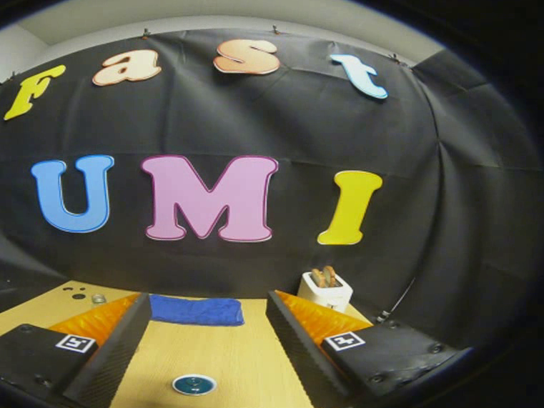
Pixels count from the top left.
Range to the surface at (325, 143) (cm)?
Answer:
66 cm
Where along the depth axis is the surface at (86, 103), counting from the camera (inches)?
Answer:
19 in
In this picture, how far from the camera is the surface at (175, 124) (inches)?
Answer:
22 in
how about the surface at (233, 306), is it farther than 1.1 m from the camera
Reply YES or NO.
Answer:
NO
